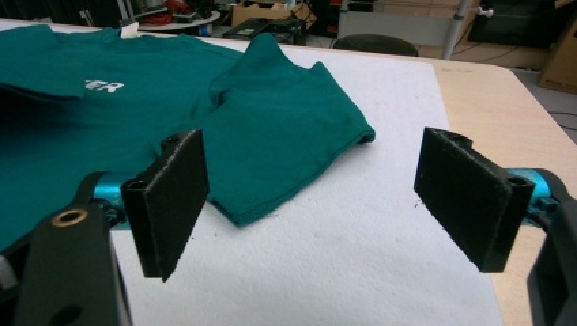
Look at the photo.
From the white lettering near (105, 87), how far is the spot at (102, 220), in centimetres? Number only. 28.5
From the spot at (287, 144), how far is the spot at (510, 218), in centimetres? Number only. 15.7
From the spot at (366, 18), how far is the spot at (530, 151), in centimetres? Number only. 153.3
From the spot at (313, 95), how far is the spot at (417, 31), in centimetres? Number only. 156.7
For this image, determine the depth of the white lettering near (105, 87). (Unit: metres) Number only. 0.294
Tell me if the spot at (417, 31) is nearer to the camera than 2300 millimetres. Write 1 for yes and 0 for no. 1
